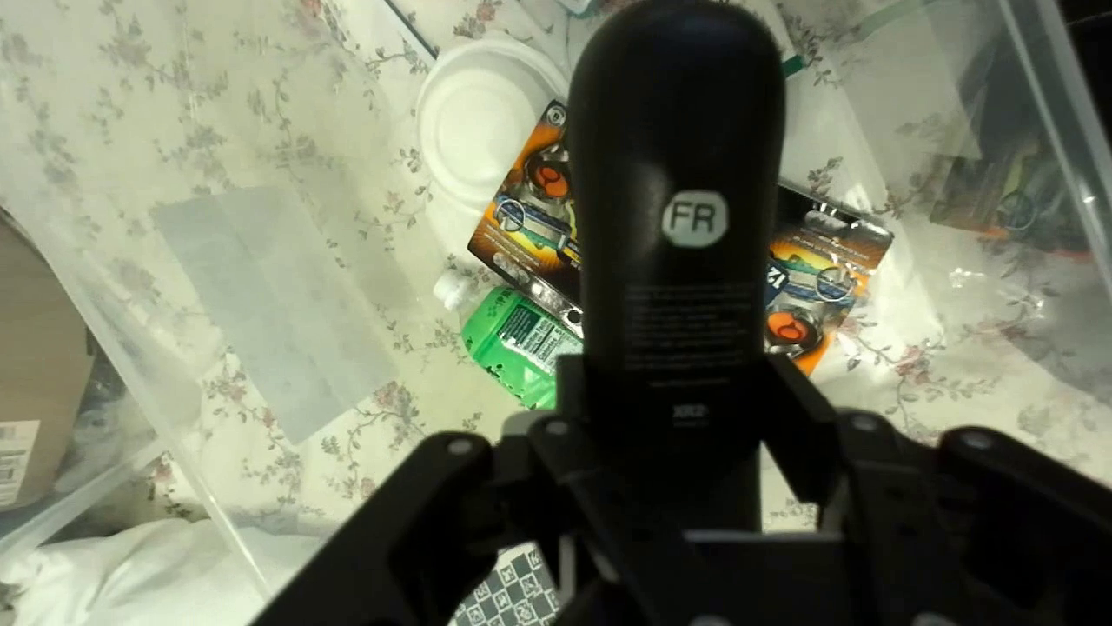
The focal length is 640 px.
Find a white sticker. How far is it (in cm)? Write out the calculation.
Pixel: (697, 211)
Endpoints: (662, 219), (727, 219)
Span in the image = 727 - 662 = 65 px
Actual span: about 1.4 cm
Depth = focal length * actual span / span in the image = 640 * 1.4 / 65 = 13.8 cm
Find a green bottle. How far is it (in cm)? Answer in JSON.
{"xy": [515, 337], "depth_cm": 48.6}
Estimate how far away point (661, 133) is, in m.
0.126
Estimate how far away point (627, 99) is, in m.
0.126
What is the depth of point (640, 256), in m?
0.135
